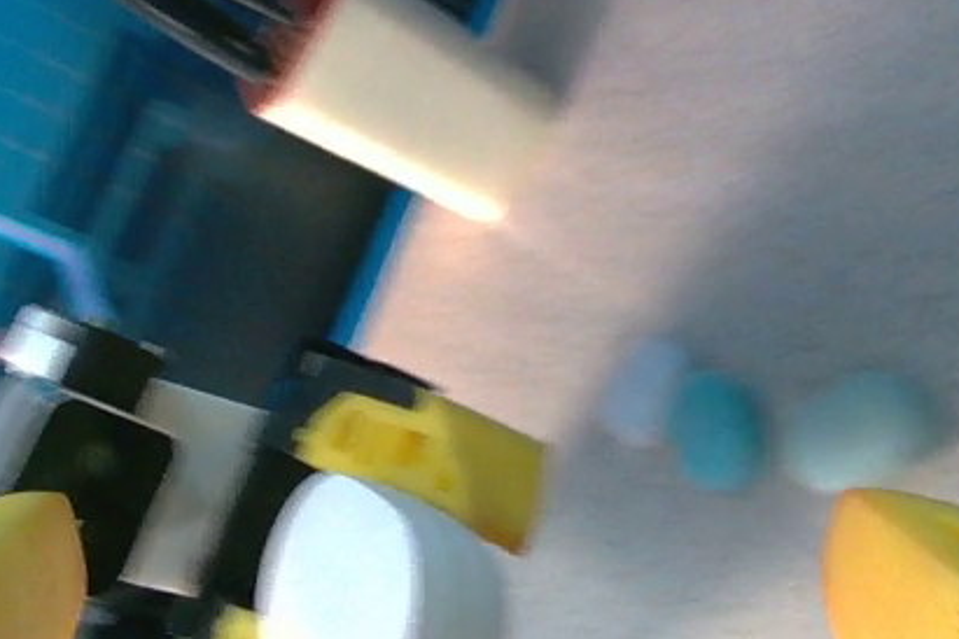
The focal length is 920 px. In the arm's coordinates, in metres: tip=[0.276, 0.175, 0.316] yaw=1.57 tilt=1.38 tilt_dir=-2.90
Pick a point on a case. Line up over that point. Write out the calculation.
Case: pixel (381, 605)
Spot straight below the gripper: below the image
Error right in the image ≈ -0.061 m
Error up in the image ≈ 0.021 m
Image right, in the arm's axes = (cos(yaw), sin(yaw)) = (cos(1.57), sin(1.57)) = (0.001, 1.000)
Image up, in the arm's axes = (-sin(yaw), cos(yaw)) = (-1.000, 0.001)
Move = error right · image right + error up · image up = -0.061 · (0.001, 1.000) + 0.021 · (-1.000, 0.001) = (-0.021, -0.061) m
Target = tip + move = (0.276, 0.175) + (-0.021, -0.061) = (0.255, 0.114) m
Distance to move = √((-0.021)² + (-0.061)²) = 0.065 m
Lined up before the move (within 0.02 m)? 0.065 ≥ 0.02, so no
